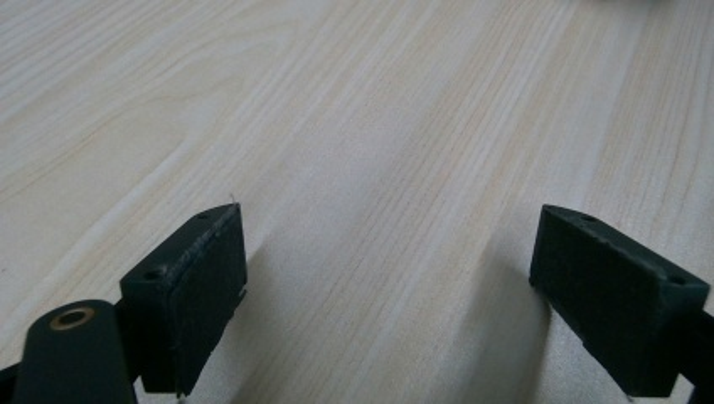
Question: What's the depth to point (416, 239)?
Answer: The distance from the camera to point (416, 239) is 0.109 m.

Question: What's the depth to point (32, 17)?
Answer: The distance from the camera to point (32, 17) is 0.156 m.

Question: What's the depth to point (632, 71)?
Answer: The distance from the camera to point (632, 71) is 0.142 m.

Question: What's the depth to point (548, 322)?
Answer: The distance from the camera to point (548, 322) is 0.098 m.

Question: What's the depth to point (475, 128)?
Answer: The distance from the camera to point (475, 128) is 0.129 m.

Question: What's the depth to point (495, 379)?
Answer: The distance from the camera to point (495, 379) is 0.092 m.

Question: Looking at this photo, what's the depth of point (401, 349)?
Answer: Looking through the camera, point (401, 349) is about 0.095 m away.

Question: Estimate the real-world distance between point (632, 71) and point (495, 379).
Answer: The straight-line distance between point (632, 71) and point (495, 379) is 0.131 m.

